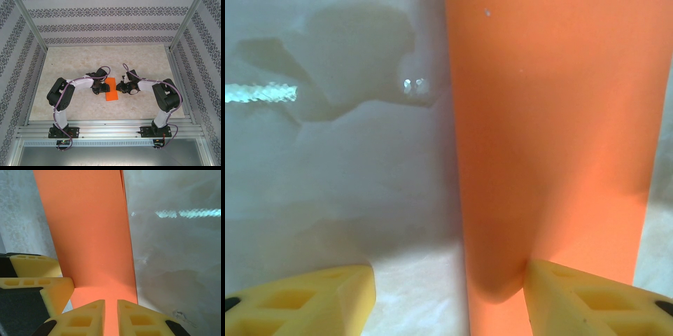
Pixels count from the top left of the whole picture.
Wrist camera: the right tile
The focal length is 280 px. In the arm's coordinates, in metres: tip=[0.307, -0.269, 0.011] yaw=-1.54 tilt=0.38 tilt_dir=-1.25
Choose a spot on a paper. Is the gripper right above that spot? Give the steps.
Paper: at (547, 140)
Going straight down, the gripper lands at: (443, 264)
Error right in the picture: about 0.033 m
Error up in the picture: about 0.043 m
Picture right, in the arm's axes = (cos(yaw), sin(yaw)) = (cos(-1.54), sin(-1.54)) = (0.031, -1.000)
Picture up, in the arm's axes = (-sin(yaw), cos(yaw)) = (1.000, 0.031)
Move = error right * picture right + error up * picture up = 0.033 * (0.031, -1.000) + 0.043 * (1.000, 0.031) = (0.044, -0.032) m
New position = tip + move = (0.307, -0.269) + (0.044, -0.032) = (0.351, -0.301) m
Distance to move = sqrt(0.044^2 + (-0.032)^2) = 0.054 m
Lined up (within 0.02 m)? 0.054 >= 0.02, so no
